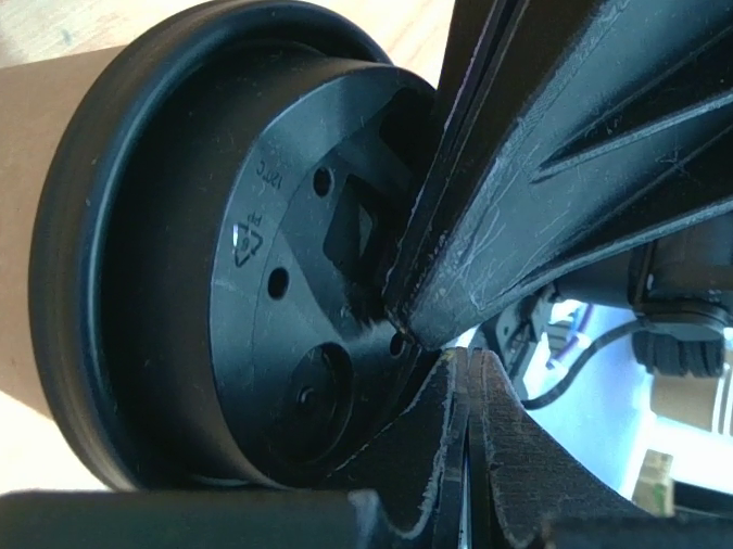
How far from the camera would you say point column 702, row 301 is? 0.395 m
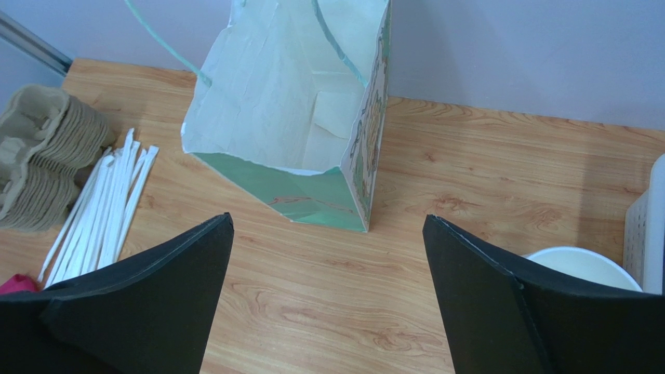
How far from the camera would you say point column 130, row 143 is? 0.569 m
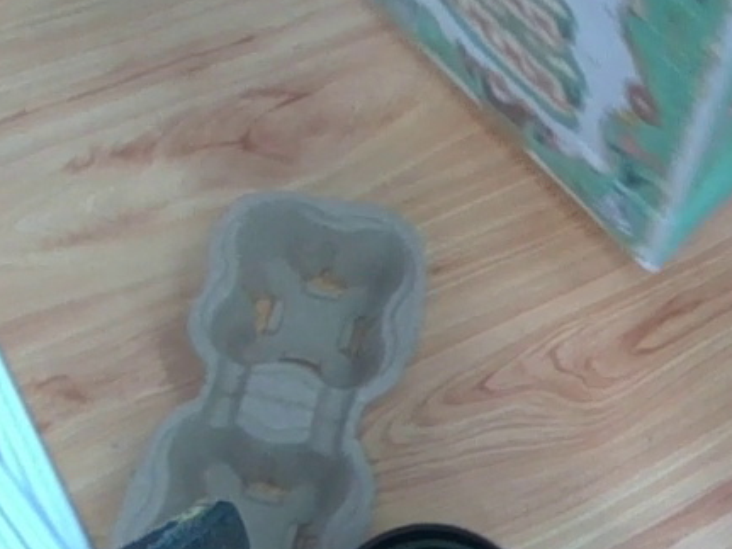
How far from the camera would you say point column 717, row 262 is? 0.592 m
